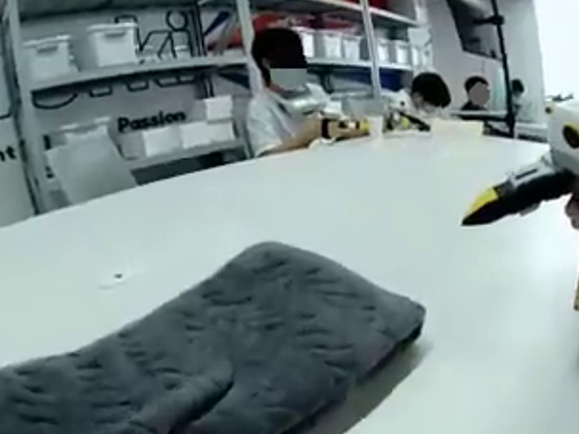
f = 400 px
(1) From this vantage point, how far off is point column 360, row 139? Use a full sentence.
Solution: From where the picture was taken, point column 360, row 139 is about 167.3 cm away.
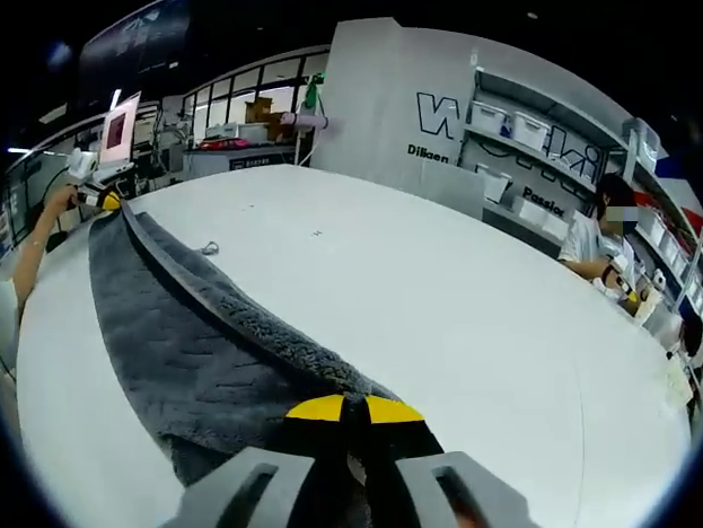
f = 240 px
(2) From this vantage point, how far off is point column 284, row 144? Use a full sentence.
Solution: From where the picture was taken, point column 284, row 144 is about 240.6 cm away.
